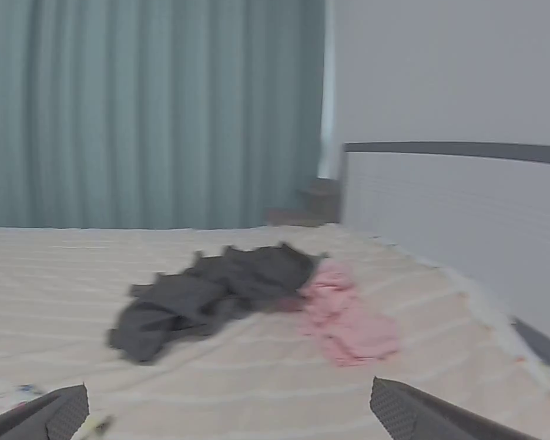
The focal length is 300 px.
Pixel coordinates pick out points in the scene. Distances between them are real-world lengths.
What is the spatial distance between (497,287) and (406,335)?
1.181ft

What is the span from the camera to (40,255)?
0.89m

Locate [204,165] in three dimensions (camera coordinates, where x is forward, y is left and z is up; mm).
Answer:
(1687, 397, 312)

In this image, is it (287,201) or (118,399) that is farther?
(287,201)

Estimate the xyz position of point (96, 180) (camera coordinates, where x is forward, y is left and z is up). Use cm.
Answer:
(153.5, 100.9, 23.5)

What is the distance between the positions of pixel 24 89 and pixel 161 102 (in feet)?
2.71

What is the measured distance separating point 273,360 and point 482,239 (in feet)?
2.22

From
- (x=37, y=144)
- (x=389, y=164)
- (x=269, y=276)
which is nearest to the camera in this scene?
(x=269, y=276)

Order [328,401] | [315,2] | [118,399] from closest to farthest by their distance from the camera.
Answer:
[118,399] < [328,401] < [315,2]

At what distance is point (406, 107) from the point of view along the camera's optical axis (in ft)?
3.73

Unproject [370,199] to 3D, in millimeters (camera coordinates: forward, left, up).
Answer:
(1363, -430, 94)

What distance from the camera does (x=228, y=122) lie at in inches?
66.66

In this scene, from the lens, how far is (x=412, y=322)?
0.60m

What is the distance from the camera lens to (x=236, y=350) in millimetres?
537

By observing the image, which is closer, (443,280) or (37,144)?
(443,280)

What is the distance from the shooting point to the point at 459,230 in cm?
87.5

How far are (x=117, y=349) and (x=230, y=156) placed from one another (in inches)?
54.92

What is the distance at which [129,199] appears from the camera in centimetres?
161.4

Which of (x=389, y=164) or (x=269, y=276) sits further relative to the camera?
(x=389, y=164)

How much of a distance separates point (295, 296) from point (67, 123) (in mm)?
1564

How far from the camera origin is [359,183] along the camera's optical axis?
1462 millimetres

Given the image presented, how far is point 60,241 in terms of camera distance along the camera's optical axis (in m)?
1.06

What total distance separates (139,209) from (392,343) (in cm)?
151.3
